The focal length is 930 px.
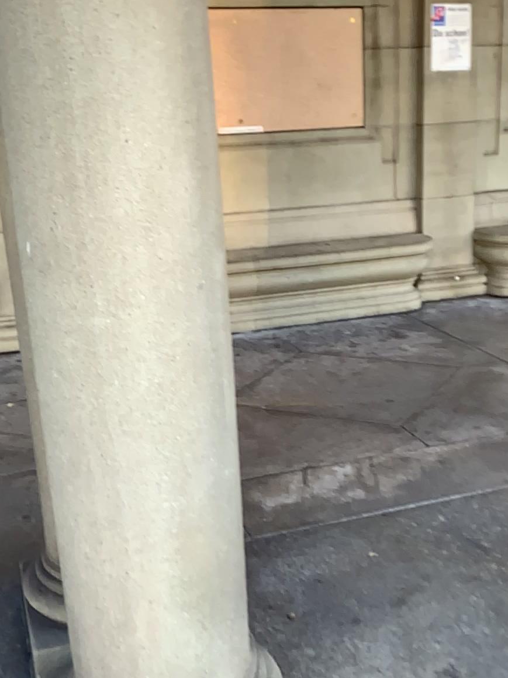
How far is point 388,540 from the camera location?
127 inches

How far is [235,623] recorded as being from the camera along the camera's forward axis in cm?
207

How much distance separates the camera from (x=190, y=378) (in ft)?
6.16

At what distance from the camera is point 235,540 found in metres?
2.03

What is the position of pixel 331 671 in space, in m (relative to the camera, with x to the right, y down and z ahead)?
(0.21, 0.92, 2.53)

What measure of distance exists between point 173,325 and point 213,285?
128 mm

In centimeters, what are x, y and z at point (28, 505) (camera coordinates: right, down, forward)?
(-87, 65, 365)

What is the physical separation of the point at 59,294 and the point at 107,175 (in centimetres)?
24

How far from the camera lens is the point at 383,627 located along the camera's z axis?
2712mm

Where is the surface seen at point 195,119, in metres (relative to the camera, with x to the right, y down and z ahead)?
(-0.11, -0.41, 1.77)

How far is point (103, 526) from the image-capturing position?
1.91 metres

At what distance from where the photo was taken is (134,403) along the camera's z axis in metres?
1.82

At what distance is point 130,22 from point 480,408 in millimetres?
3182

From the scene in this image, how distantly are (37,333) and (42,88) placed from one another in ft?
1.52

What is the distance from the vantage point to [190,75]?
68.7 inches

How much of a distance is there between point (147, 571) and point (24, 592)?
3.17 ft

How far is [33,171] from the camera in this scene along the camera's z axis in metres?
1.77
